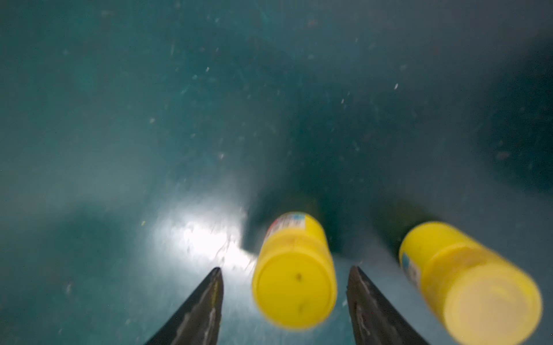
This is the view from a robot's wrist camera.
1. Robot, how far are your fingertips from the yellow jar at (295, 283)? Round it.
Approximately 3 centimetres.
